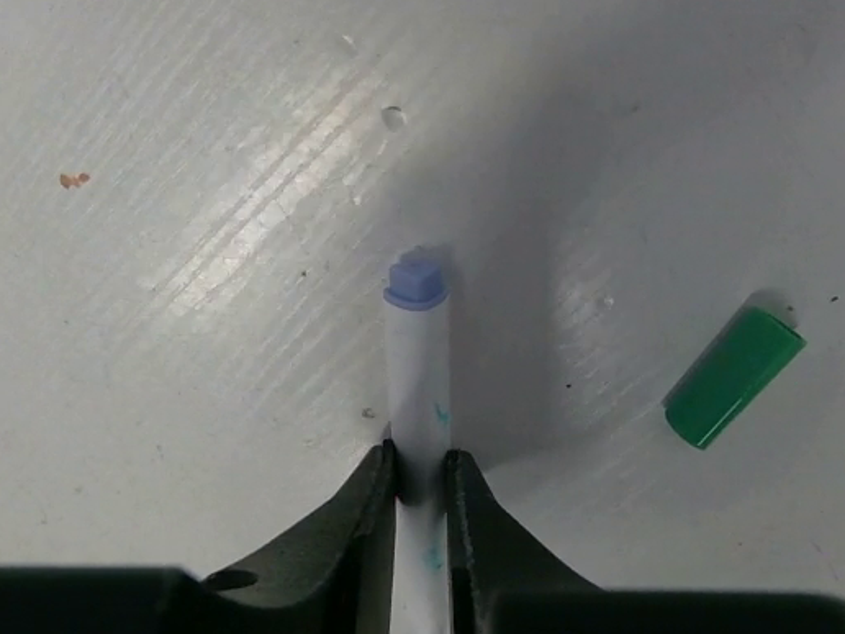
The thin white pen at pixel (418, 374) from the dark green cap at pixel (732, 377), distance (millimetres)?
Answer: 65
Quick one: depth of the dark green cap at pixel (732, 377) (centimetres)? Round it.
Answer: 13
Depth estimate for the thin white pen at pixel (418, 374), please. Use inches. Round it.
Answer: 5
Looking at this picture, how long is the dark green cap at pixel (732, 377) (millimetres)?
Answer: 31
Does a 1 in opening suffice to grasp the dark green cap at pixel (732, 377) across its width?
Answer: Yes.
